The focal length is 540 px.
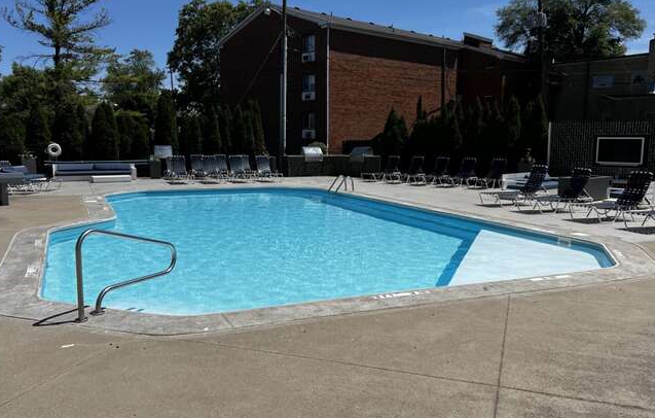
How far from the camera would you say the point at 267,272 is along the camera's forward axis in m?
8.83

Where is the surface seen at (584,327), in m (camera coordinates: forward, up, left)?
(4.76, -1.05, -2.27)

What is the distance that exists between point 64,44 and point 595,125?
29.6 m

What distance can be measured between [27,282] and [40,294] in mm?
249

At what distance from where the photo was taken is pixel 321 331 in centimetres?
464

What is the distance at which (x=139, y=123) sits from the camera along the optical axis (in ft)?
84.7

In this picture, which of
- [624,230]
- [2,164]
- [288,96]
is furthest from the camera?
[288,96]

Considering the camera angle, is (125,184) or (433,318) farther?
(125,184)

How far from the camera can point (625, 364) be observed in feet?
12.8

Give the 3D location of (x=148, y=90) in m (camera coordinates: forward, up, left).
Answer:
(55.75, 12.35, 18.60)

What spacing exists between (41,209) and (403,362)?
1192 cm

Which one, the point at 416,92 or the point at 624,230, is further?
the point at 416,92

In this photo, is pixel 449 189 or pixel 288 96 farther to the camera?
pixel 288 96

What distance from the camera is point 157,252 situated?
10233 millimetres

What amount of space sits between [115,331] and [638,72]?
3587 cm

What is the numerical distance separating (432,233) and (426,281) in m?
3.99

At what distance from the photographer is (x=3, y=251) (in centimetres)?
802

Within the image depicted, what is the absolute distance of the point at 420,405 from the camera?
3.29 meters

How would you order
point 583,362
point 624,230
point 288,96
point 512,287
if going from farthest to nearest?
point 288,96 → point 624,230 → point 512,287 → point 583,362

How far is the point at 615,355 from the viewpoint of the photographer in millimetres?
4090

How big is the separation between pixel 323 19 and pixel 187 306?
25592 mm

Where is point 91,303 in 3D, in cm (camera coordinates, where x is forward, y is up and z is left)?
(717, -126, 317)

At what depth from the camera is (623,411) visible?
321cm
